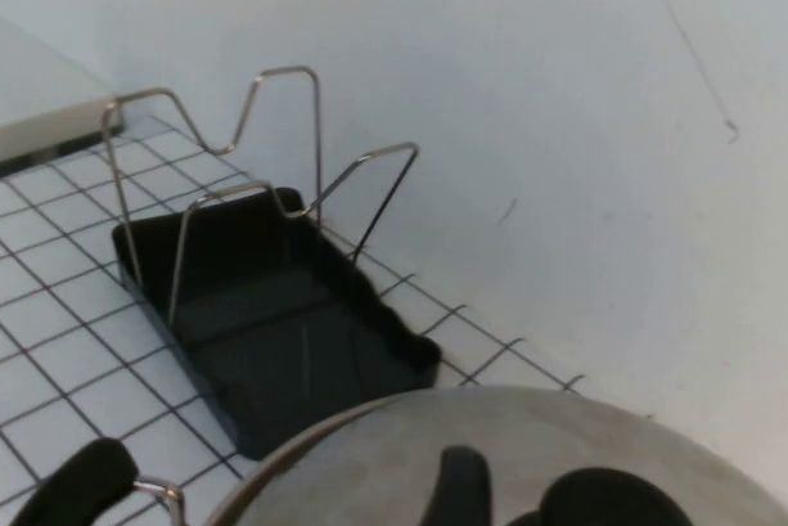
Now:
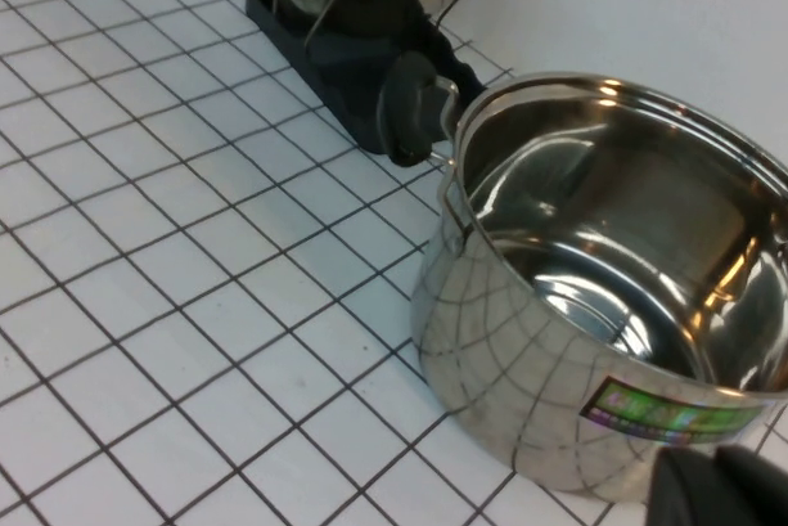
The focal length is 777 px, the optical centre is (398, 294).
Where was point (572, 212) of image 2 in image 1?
out of view
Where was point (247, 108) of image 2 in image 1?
[81, 422]
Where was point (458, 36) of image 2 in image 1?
[392, 270]
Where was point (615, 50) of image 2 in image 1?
[574, 286]
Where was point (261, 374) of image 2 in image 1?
out of view
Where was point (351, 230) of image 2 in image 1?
out of view
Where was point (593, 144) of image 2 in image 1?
hidden
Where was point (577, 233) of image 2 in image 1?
out of view
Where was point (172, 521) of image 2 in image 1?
out of view
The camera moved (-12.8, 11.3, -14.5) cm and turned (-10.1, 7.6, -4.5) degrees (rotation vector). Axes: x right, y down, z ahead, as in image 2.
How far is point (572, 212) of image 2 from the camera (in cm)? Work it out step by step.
Same point in image 1: out of view, so can't triangulate
Depth ≈ 51.1 cm
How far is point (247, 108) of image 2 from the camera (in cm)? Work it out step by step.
Same point in image 1: (81, 422)
Lens distortion: small
Without the rotation = (81, 422) rotated by (10.1, -7.6, 4.5) degrees = (-47, 257)
Parallax in x = -47 − 247 = -294 px
Pixels from centre = -47 − 398 = -445 px
Depth = (focal length × move right − pixels from centre × move ahead) ÷ parallax = (777 × (-12.8) − (-445) × (-14.5)) ÷ (-294) = (-9945.6 − 6452.5) ÷ (-294) = -16398.1 ÷ (-294) = 55.8 cm
